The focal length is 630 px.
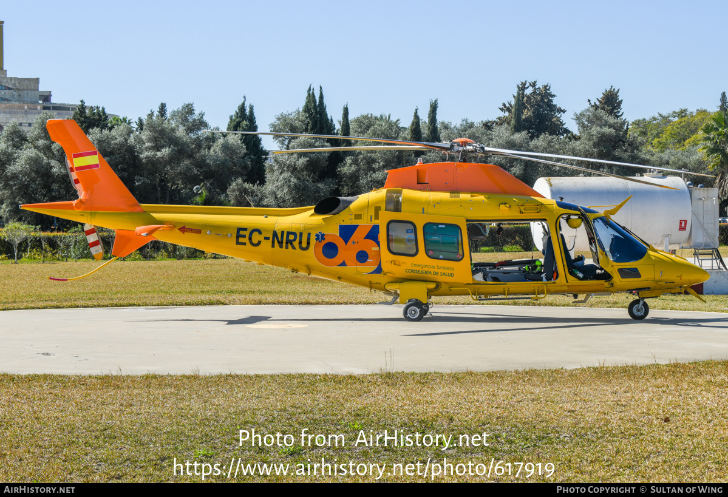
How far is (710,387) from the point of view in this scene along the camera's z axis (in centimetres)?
734

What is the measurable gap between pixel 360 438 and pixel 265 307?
10.8 meters

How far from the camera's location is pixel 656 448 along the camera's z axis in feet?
17.4

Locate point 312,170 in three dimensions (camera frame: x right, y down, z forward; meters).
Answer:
(-4.18, -6.42, 51.25)

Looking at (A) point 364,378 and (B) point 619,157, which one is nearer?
(A) point 364,378

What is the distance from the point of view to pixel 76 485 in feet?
15.3

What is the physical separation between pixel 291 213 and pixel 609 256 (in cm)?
718

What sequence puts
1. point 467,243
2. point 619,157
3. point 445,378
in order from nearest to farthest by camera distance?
point 445,378, point 467,243, point 619,157

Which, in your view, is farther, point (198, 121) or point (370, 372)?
point (198, 121)

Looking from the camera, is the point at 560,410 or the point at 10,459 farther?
the point at 560,410

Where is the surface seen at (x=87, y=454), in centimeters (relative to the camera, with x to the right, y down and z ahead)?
(-232, 173, 526)

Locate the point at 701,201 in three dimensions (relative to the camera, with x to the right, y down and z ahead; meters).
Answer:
(12.78, -1.77, 23.69)

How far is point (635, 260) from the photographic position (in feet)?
43.8

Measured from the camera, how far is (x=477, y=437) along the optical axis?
221 inches

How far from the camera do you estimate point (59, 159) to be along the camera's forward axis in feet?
162

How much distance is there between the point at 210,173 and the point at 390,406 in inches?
1929

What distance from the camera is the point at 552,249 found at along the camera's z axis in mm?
13695

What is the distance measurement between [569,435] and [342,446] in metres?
2.06

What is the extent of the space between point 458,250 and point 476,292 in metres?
1.03

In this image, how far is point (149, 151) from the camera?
49531 mm

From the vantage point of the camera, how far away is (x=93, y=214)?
14664mm

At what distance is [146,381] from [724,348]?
8.81 meters

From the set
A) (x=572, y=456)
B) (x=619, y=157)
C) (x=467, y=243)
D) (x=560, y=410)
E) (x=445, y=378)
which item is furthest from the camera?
(x=619, y=157)
